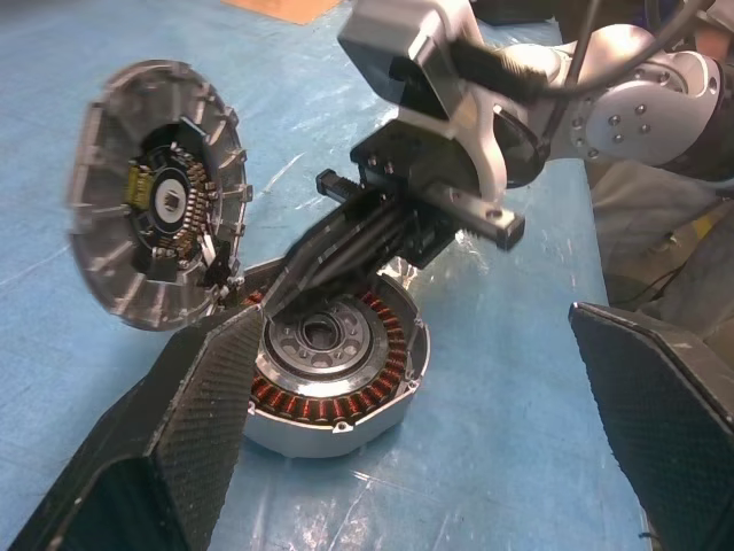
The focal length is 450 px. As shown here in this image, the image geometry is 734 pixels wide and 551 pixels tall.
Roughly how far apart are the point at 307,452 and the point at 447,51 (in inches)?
6.14

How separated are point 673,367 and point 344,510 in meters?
0.140

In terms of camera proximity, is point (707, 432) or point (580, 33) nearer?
point (707, 432)

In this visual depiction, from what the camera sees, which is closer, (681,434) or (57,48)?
(681,434)

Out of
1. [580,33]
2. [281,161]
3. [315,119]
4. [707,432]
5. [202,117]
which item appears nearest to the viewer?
[707,432]

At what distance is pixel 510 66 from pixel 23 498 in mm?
225

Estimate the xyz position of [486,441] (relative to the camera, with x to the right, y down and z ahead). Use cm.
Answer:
(5.2, 7.3, 20.3)

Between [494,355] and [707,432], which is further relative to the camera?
[494,355]

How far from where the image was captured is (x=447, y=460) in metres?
0.194

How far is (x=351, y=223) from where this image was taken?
0.193 m

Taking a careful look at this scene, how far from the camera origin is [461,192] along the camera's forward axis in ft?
0.594

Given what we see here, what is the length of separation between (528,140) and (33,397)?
240 millimetres

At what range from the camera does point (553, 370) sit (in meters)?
0.238

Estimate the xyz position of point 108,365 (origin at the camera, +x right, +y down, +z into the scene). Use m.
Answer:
(-0.116, 0.038, 0.198)

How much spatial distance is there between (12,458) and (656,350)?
210 mm

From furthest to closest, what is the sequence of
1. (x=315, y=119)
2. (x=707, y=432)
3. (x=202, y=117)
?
1. (x=315, y=119)
2. (x=202, y=117)
3. (x=707, y=432)

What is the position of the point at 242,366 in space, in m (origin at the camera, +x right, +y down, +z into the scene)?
(-0.026, 0.017, 0.090)

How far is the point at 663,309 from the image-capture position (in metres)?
0.777

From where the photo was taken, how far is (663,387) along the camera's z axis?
7.1cm

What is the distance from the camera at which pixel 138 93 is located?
13.5cm

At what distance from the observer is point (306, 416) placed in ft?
0.557

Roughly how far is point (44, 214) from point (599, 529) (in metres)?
0.322

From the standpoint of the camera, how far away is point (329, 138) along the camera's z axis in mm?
360
